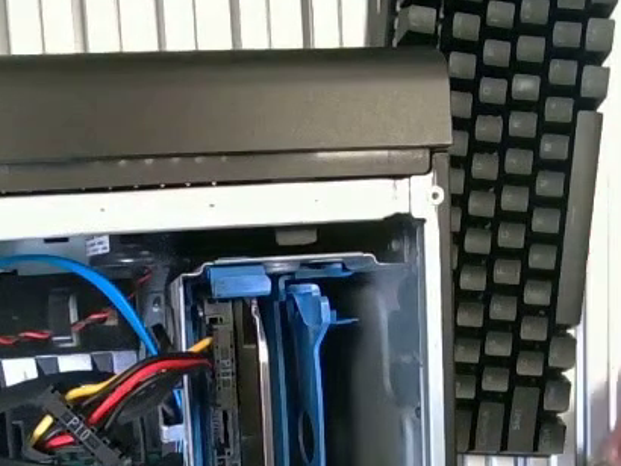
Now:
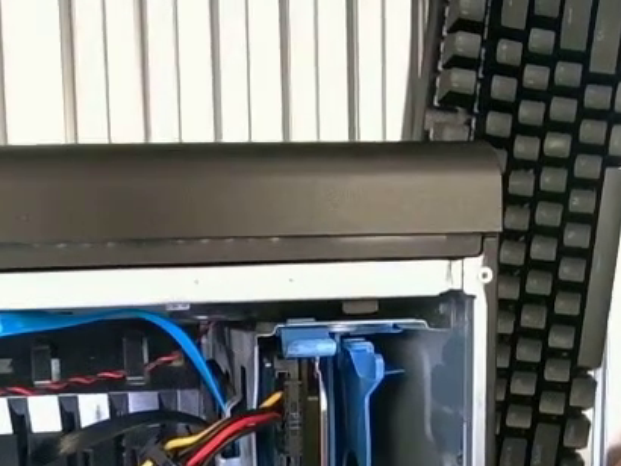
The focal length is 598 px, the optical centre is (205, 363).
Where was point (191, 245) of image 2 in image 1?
[95, 167]
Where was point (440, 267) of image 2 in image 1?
[384, 187]
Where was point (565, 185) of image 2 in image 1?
[536, 130]
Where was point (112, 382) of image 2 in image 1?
[37, 343]
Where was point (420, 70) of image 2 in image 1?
[378, 15]
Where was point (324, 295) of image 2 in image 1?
[253, 222]
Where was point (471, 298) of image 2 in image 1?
[421, 223]
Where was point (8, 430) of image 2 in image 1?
out of view
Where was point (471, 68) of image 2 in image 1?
[431, 7]
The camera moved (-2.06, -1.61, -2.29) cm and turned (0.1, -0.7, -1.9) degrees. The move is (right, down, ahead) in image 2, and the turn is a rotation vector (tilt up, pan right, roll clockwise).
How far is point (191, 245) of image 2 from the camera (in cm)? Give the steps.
Match in image 1: (95, 167)
Lens distortion: small
Without the rotation = (95, 167) rotated by (-0.1, 0.7, 1.9) degrees = (109, 165)
Shift in x = 109 - 191 = -82 px
Pixels from centre = 109 - 205 = -96 px
Depth = (focal length × move right - pixels from centre × move ahead) / shift = (598 × (-2.06) - (-96) × (-2.29)) / (-82) = (-1231.88 - 219.84) / (-82) = -1451.72 / (-82) = 17.7 cm
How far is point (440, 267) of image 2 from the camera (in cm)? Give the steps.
Match in image 1: (384, 187)
Lens distortion: small
Without the rotation = (384, 187) rotated by (-0.1, 0.7, 1.9) degrees = (398, 194)
Shift in y = 194 - 267 = -73 px
Pixels from centre = 194 - 363 = -169 px
Depth = (focal length × move down - pixels from centre × move ahead) / shift = (598 × (-1.61) - (-169) × (-2.29)) / (-73) = (-962.78 - 387.01) / (-73) = -1349.79 / (-73) = 18.5 cm
